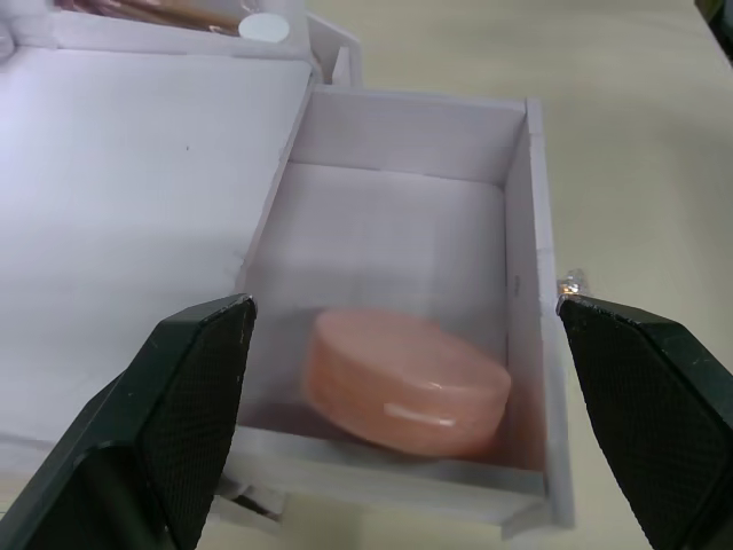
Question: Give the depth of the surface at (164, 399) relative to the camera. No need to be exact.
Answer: 60 millimetres

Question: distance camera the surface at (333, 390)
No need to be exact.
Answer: 101 millimetres

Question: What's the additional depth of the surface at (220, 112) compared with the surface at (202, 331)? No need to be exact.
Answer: 107 millimetres

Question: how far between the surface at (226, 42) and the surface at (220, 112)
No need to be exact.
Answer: 32 millimetres

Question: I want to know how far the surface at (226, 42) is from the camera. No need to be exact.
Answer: 186 millimetres

